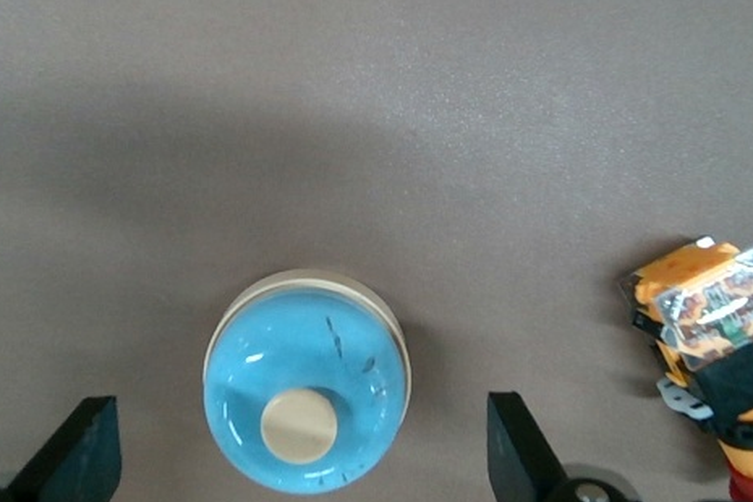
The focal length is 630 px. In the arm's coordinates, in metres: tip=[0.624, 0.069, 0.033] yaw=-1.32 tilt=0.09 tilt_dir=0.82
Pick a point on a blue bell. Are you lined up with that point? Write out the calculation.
Blue bell: at (305, 381)
Where the gripper would land: (302, 405)
Offset right in the picture ~ 0.001 m
Offset up in the picture ~ 0.006 m
Picture right, in the arm's axes = (cos(yaw), sin(yaw)) = (cos(-1.32), sin(-1.32)) = (0.248, -0.969)
Picture up, in the arm's axes = (-sin(yaw), cos(yaw)) = (0.969, 0.248)
Move = offset right * picture right + offset up * picture up = 0.001 * (0.248, -0.969) + 0.006 * (0.969, 0.248) = (0.006, 0.001) m
Goal = tip + move = (0.624, 0.069) + (0.006, 0.001) = (0.630, 0.070) m
Length of the move = sqrt(0.006**2 + 0.001**2) = 0.006 m
Lined up (within 0.02 m)? 0.006 < 0.02, so yes
